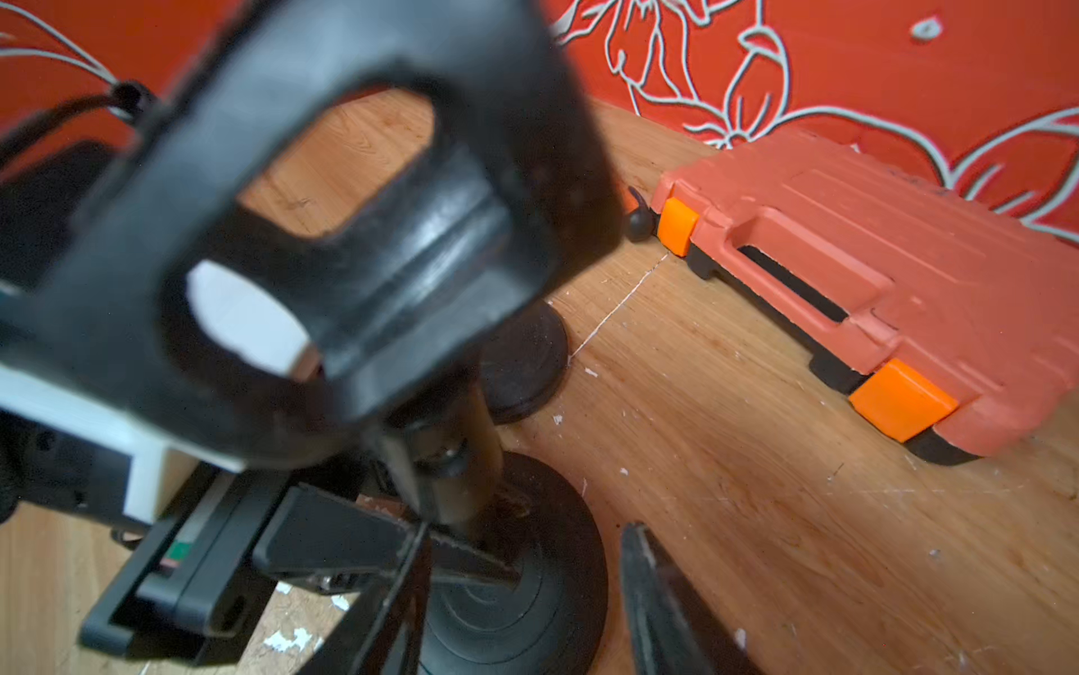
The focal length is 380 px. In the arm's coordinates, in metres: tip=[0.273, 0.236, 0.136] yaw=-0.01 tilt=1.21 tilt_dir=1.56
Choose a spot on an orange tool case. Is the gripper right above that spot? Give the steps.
Orange tool case: at (927, 296)
Where the gripper would land: (531, 623)
Error right in the picture ≈ 0.250 m
Error up in the picture ≈ 0.151 m
Picture right, in the arm's axes = (cos(yaw), sin(yaw)) = (cos(-0.01), sin(-0.01)) = (1.000, -0.010)
Picture up, in the arm's axes = (-sin(yaw), cos(yaw)) = (0.010, 1.000)
Move = error right × picture right + error up × picture up = 0.250 × (1.000, -0.010) + 0.151 × (0.010, 1.000) = (0.252, 0.148) m
Goal = tip + move = (0.273, 0.236) + (0.252, 0.148) = (0.525, 0.384) m
Distance to move = √(0.252² + 0.148²) = 0.292 m
Lined up (within 0.02 m)? 0.292 ≥ 0.02, so no
